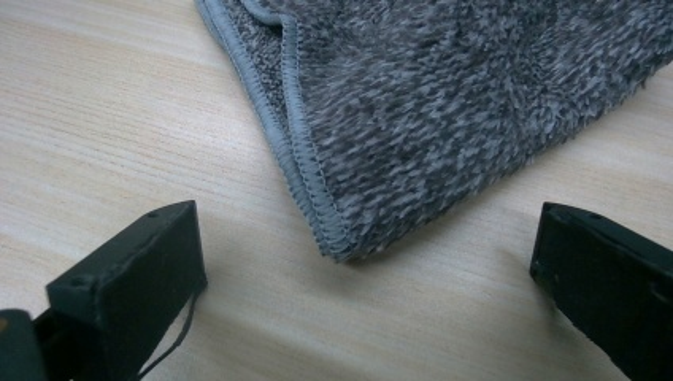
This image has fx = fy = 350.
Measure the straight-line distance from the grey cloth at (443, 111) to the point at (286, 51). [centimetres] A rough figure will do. 5cm
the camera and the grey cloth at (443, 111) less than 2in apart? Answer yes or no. no
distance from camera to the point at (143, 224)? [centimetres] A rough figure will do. 7cm
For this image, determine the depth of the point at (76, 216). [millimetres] 105mm
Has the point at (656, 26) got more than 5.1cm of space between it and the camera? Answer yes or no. yes
